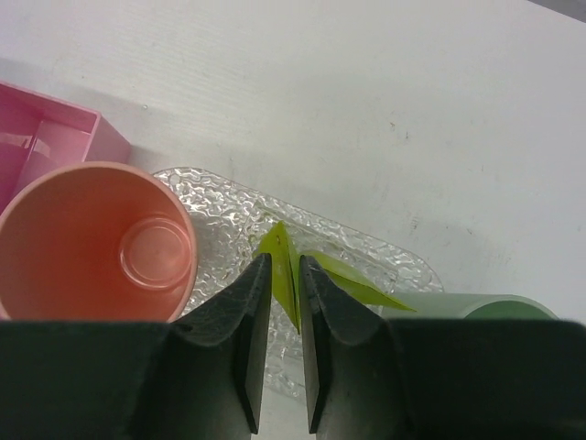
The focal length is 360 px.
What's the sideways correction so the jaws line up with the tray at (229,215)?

Roughly 0.047 m left.

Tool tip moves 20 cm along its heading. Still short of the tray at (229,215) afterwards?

nope

